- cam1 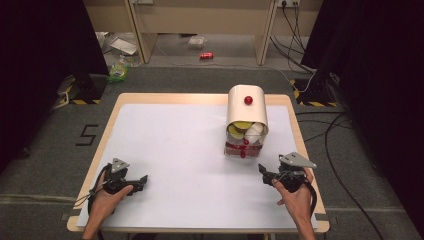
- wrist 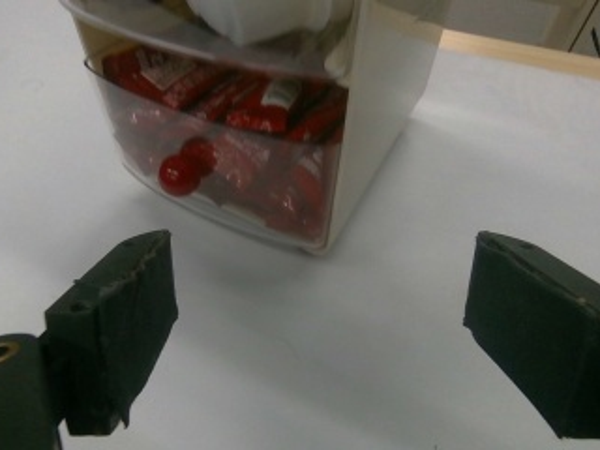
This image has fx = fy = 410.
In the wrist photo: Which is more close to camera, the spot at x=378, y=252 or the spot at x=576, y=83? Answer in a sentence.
The spot at x=378, y=252 is nearer the lens.

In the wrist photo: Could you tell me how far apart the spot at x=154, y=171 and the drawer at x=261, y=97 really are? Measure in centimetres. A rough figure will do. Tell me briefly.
About 7 cm apart.

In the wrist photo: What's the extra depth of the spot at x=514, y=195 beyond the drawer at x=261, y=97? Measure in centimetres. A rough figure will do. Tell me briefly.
8 cm farther.

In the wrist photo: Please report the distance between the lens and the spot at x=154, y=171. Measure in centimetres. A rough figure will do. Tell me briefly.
About 19 cm.

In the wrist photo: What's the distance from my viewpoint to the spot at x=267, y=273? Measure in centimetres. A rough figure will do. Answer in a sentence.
The spot at x=267, y=273 sits about 20 cm away.

